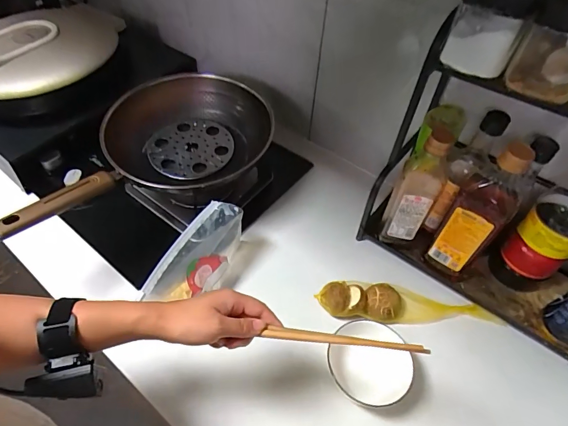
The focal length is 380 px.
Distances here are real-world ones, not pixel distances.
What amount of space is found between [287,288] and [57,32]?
2.424 ft

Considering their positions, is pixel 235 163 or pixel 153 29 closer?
pixel 235 163

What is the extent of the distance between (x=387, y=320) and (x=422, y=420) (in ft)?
0.46

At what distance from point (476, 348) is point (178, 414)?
0.45m

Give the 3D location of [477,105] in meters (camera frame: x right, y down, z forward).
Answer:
(0.288, -0.162, 0.601)

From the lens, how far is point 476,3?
431 millimetres

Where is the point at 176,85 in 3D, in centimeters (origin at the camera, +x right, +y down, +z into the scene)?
(-22.3, -26.3, 77.9)

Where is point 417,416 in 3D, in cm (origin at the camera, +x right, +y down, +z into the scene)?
(18.6, 28.6, 55.8)

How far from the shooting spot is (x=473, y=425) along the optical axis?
1.839 ft

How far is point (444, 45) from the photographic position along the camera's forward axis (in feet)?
1.54

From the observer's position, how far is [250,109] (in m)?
0.77

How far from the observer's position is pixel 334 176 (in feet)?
2.72

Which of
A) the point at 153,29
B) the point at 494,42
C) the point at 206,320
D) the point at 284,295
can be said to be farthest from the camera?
the point at 153,29

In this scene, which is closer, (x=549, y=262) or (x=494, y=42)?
(x=494, y=42)

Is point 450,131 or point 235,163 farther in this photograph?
point 235,163

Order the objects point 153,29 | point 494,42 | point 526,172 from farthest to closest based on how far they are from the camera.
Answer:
point 153,29 → point 526,172 → point 494,42

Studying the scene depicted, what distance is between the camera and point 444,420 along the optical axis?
560 millimetres

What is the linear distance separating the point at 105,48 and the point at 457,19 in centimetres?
71.3

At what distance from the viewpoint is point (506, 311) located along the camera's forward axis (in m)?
0.63

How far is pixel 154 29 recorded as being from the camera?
105.2 centimetres

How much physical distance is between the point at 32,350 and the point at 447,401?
0.54m

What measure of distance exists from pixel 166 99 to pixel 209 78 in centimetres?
10.3

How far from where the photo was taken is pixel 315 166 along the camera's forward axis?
0.84 metres
